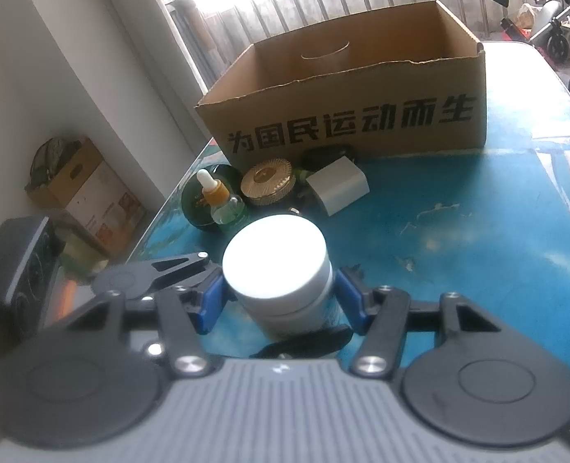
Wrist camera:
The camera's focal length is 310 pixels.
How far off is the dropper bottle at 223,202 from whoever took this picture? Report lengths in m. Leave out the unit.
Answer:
0.275
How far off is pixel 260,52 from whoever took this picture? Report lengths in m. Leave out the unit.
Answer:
0.459
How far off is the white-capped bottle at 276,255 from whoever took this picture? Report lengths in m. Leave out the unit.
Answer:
0.128
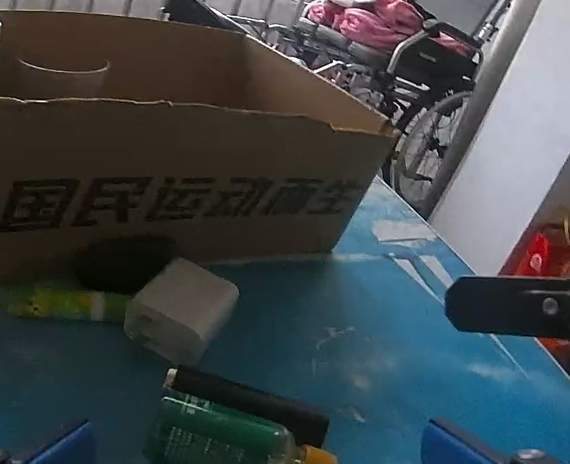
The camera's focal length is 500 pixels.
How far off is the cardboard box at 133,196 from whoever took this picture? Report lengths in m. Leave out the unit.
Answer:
0.261
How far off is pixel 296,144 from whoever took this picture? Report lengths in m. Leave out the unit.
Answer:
0.300
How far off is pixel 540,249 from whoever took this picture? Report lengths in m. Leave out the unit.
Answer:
1.164
